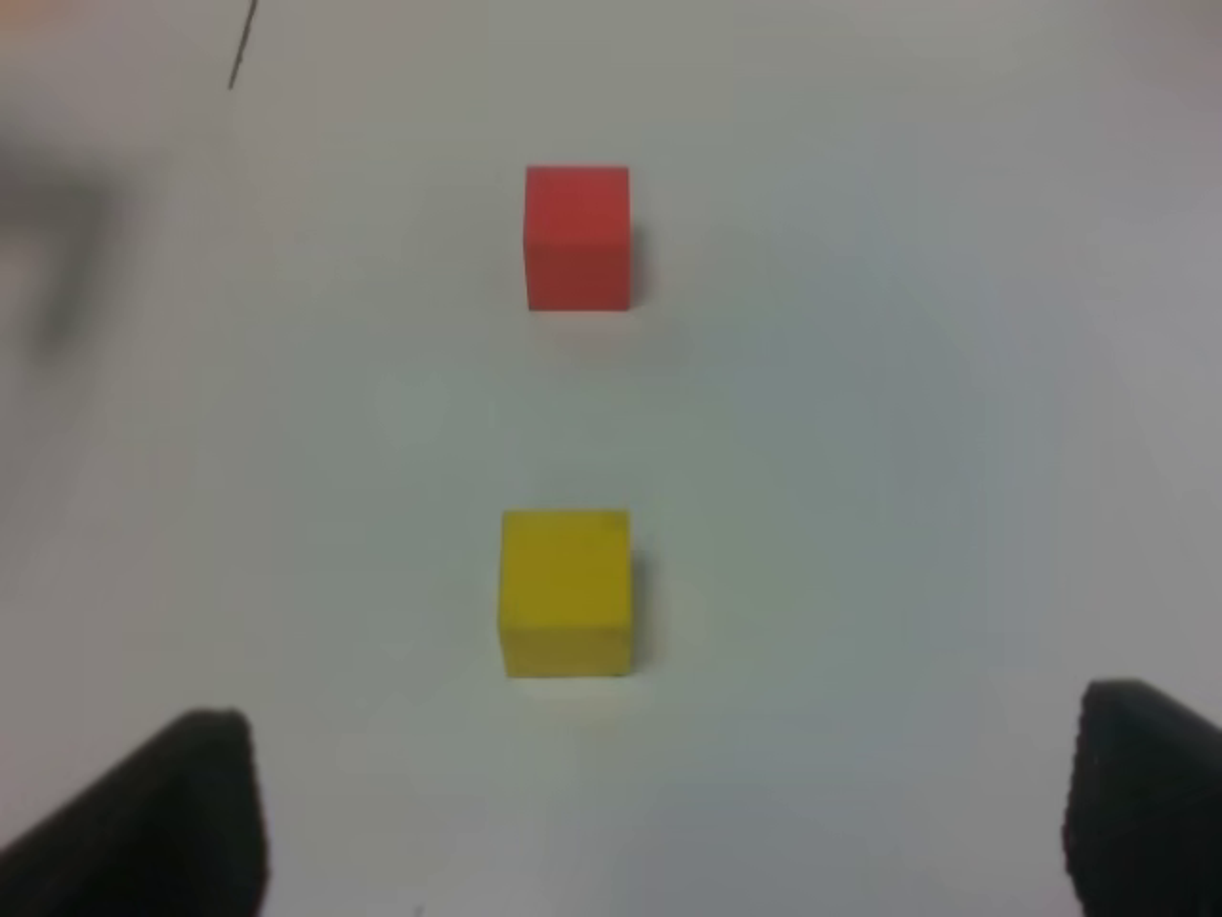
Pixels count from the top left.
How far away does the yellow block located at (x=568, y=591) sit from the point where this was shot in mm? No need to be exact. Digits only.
350
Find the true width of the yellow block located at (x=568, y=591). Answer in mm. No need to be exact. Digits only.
40
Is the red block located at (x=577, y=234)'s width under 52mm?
Yes.
